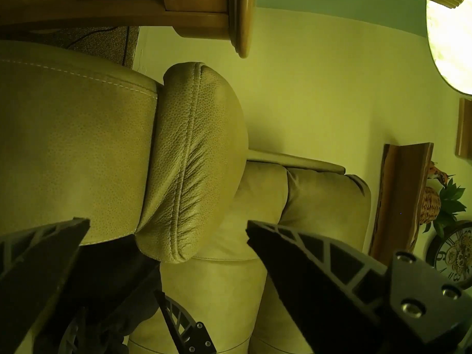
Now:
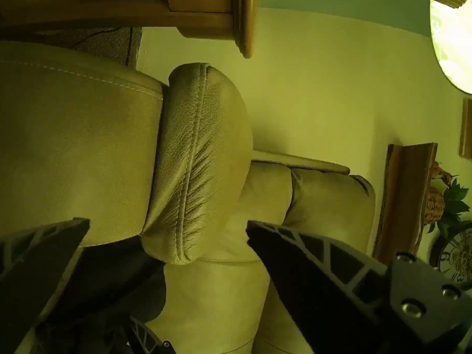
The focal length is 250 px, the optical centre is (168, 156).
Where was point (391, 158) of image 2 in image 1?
[386, 158]
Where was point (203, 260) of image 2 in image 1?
[198, 259]
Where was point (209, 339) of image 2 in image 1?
hidden
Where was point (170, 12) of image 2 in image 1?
[166, 11]
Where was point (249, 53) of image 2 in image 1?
[244, 53]
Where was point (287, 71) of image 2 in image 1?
[284, 71]
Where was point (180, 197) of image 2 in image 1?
[174, 196]
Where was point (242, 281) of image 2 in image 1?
[238, 280]
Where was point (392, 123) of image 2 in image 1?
[387, 123]
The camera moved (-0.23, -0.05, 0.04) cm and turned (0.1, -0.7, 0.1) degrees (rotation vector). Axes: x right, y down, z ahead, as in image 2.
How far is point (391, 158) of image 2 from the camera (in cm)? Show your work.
In image 1: (386, 158)
Lens distortion: too large to triangulate
Depth by eye ≈ 99.8 cm
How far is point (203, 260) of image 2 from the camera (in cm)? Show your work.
In image 1: (198, 259)
Lens distortion: small
Corrected for the turn = (198, 259) rotated by (-0.1, 0.7, -0.1) degrees = (201, 260)
Shift in x = 201 − 203 = -2 px, too small to triangulate
Depth by eye ≈ 59.7 cm
